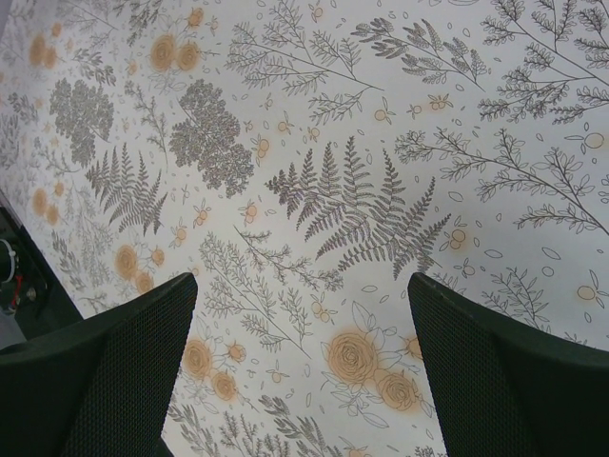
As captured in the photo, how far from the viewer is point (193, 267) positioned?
37.9 cm

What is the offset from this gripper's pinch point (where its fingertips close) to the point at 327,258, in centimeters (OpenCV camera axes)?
(2.0, 0.2, 15.5)

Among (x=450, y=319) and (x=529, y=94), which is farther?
(x=529, y=94)

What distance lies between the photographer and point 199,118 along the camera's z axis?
0.375 m

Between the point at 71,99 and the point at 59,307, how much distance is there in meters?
0.282

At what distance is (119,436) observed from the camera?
0.292 ft

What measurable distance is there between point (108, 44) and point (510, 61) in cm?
44.6

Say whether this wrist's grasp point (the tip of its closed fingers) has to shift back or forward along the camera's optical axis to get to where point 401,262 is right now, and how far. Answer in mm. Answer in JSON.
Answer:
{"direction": "forward", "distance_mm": 125}

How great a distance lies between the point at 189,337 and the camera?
1.253 ft

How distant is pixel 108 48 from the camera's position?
451 millimetres

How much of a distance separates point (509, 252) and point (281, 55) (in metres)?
0.243

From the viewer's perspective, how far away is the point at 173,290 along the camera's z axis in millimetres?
124

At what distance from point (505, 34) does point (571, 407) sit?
0.255 meters

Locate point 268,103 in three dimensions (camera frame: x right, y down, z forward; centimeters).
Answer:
(-3.2, -11.5, 33.2)

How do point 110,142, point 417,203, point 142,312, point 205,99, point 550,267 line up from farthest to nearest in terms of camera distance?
1. point 110,142
2. point 205,99
3. point 417,203
4. point 550,267
5. point 142,312

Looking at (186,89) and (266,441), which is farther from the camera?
(186,89)

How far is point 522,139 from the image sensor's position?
23.5cm

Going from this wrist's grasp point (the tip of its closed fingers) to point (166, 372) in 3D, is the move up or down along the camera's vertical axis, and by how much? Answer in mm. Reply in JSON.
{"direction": "down", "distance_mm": 25}

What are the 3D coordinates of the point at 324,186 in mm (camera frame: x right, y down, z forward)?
(16, -38, 305)

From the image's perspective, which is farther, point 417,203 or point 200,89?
point 200,89

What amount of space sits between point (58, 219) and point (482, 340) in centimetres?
56.9

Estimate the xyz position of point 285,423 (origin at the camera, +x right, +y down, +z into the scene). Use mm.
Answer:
(-17, 166, 324)

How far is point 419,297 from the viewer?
136 millimetres

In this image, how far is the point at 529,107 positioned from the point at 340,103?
0.435 feet

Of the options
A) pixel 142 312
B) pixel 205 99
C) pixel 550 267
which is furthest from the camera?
pixel 205 99

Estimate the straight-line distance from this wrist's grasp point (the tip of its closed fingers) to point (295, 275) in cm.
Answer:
17.1

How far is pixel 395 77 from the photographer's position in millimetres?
276
